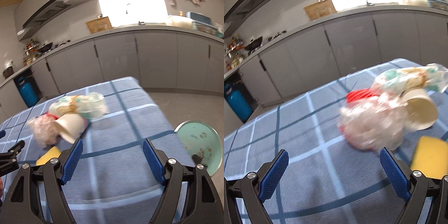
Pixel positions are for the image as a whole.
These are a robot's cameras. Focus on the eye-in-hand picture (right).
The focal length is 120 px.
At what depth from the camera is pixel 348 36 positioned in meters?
0.94

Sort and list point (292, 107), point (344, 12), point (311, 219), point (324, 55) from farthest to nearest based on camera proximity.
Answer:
point (324, 55)
point (344, 12)
point (292, 107)
point (311, 219)

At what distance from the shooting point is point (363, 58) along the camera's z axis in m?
1.06

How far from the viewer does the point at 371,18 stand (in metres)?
0.80

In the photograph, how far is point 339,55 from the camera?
1077 millimetres

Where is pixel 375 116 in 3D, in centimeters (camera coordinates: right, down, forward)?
(5.0, 0.6, 15.1)

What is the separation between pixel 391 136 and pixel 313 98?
252mm

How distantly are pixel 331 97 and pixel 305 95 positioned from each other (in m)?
0.10

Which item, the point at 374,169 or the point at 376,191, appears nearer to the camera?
the point at 376,191

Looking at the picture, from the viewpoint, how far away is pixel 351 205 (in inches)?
4.92

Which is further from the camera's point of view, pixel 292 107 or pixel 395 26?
pixel 395 26

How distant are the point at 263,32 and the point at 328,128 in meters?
2.02

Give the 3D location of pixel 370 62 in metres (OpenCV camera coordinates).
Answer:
(0.328, -0.470, 1.080)

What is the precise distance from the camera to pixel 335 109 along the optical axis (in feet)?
0.91

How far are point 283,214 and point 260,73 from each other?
5.078ft

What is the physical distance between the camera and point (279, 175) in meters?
0.09

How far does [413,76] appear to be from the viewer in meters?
0.17
